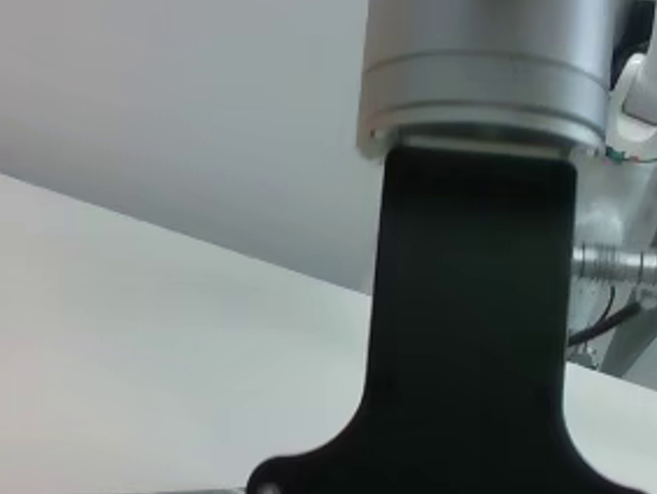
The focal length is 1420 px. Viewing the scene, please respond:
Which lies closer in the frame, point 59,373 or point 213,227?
point 59,373

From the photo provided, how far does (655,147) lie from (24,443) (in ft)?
4.95

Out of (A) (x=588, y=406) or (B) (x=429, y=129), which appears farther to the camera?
(A) (x=588, y=406)

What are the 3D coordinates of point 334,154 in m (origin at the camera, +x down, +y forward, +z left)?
(-0.056, 0.857, -0.004)

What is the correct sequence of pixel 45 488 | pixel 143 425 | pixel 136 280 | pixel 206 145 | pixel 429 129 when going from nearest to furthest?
1. pixel 429 129
2. pixel 45 488
3. pixel 143 425
4. pixel 136 280
5. pixel 206 145

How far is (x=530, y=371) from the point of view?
26.7cm

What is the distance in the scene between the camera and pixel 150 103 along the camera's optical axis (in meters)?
0.85

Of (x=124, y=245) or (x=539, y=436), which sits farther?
(x=124, y=245)

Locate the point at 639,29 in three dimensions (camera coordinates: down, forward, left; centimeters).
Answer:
(-31.5, 206.9, -45.0)

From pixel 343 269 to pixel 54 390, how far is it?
0.33 metres

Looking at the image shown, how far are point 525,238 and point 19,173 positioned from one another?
25.17 inches

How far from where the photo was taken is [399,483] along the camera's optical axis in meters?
0.27

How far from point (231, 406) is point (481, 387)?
1.141ft

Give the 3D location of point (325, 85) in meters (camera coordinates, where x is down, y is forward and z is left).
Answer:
(-0.096, 0.845, 0.002)

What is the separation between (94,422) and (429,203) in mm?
311

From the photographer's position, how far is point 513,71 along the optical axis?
10.18 inches

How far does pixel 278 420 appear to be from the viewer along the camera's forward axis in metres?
0.61

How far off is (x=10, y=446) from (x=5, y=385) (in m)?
0.05

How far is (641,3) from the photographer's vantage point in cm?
208.9

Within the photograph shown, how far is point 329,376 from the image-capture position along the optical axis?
676mm

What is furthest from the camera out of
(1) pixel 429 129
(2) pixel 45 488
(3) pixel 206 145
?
(3) pixel 206 145

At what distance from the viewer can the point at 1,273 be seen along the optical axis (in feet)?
2.20

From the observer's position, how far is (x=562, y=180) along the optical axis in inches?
10.65
